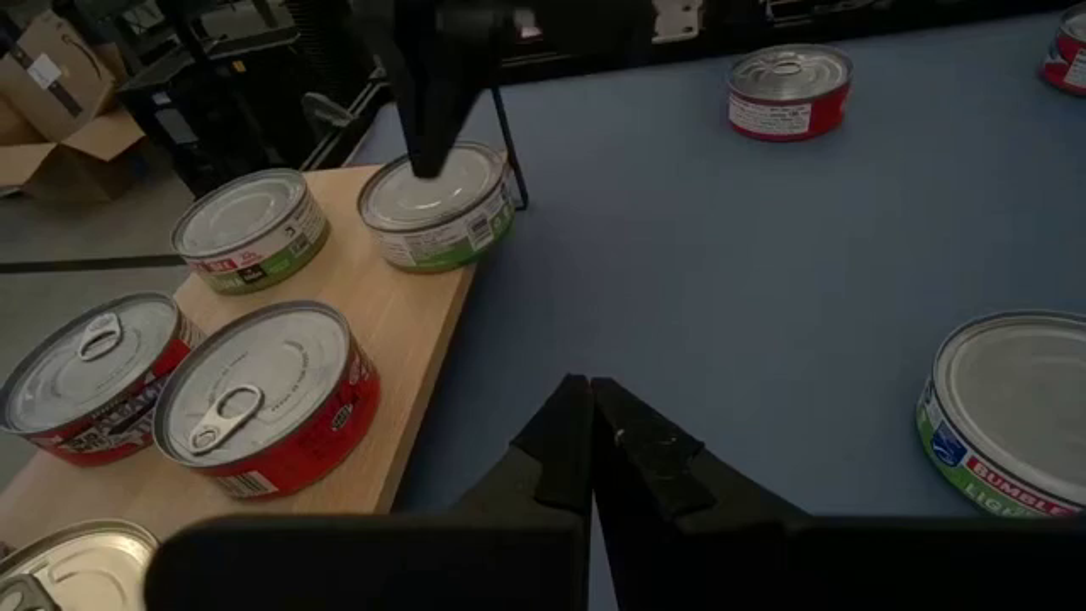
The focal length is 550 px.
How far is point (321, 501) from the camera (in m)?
0.22
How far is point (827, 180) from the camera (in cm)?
35.7
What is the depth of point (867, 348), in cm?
26.6
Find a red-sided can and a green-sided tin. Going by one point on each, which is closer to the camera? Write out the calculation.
Red-sided can: pixel (85, 384), depth ~ 25.5 cm
Green-sided tin: pixel (438, 219), depth ~ 28.6 cm
Depths: 25.5 < 28.6
Closer to the camera: red-sided can
